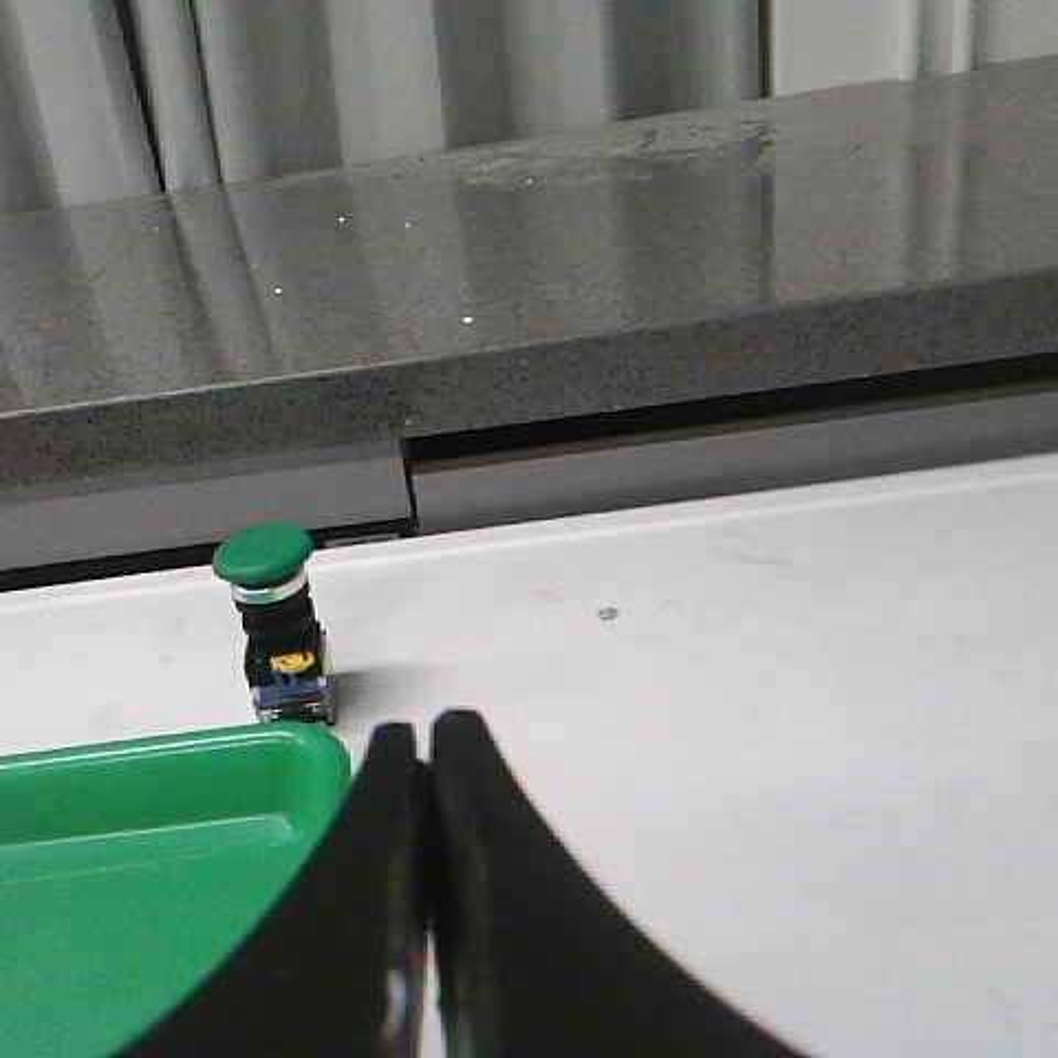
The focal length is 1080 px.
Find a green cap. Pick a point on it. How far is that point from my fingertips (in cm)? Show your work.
Where the fingertips would meet: at (443, 801), depth ≈ 11.7 cm
Green cap: at (258, 556), depth ≈ 40.3 cm
Forward = object depth - fingertip depth = 40.3 - 11.7 = 28.6 cm
Right of the fingertips ≈ -6.1 cm
Down from the fingertips ≈ -1.2 cm
Distance = √(forward² + right² + down²) = √(28.6² + (-6.1)² + (-1.2)²) = 29.3 cm
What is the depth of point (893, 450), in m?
0.544
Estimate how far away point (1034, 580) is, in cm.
45.2
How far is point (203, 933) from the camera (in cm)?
35.0
